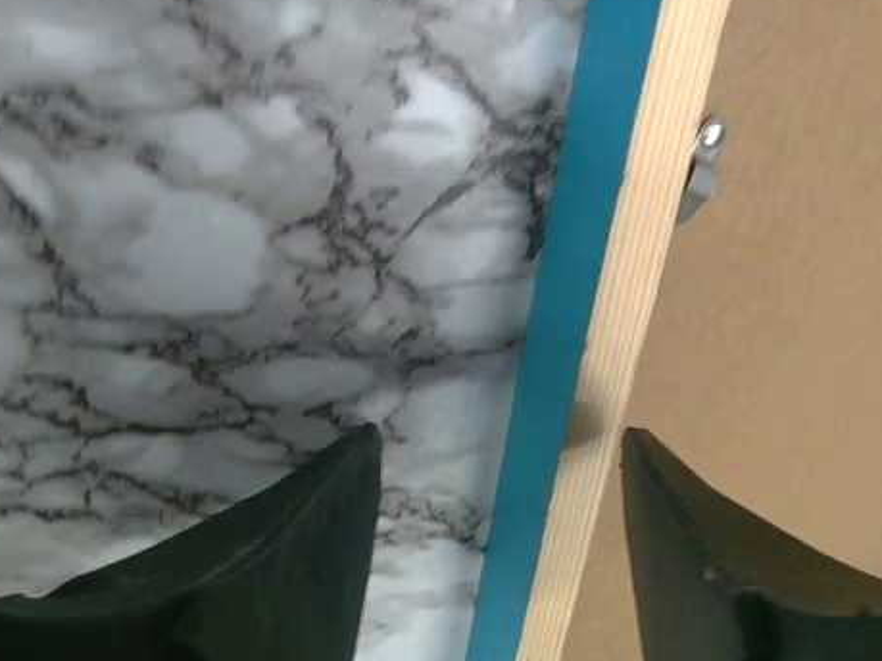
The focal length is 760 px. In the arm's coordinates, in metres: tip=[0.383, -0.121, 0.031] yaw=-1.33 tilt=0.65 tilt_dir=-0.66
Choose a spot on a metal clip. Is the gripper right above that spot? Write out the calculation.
Metal clip: at (700, 185)
Going straight down, the gripper lands at: (463, 408)
Gap right in the image ≈ 0.047 m
Gap up in the image ≈ 0.045 m
Image right, in the arm's axes = (cos(yaw), sin(yaw)) = (cos(-1.33), sin(-1.33)) = (0.238, -0.971)
Image up, in the arm's axes = (-sin(yaw), cos(yaw)) = (0.971, 0.238)
Move = gap right × image right + gap up × image up = 0.047 × (0.238, -0.971) + 0.045 × (0.971, 0.238) = (0.055, -0.035) m
New position = tip + move = (0.383, -0.121) + (0.055, -0.035) = (0.438, -0.156) m
Length of the move = √(0.055² + (-0.035)²) = 0.065 m
Lined up (within 0.02 m)? 0.065 ≥ 0.02, so no
